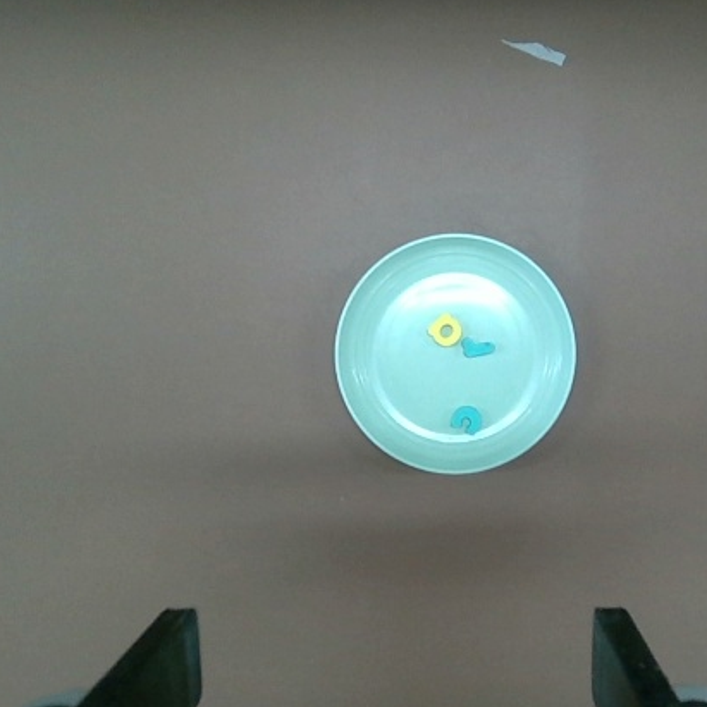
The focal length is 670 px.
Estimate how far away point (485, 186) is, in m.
0.56
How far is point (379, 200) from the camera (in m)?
0.56
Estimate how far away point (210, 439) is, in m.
0.58
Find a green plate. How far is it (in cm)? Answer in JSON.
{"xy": [386, 401], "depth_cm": 56.4}
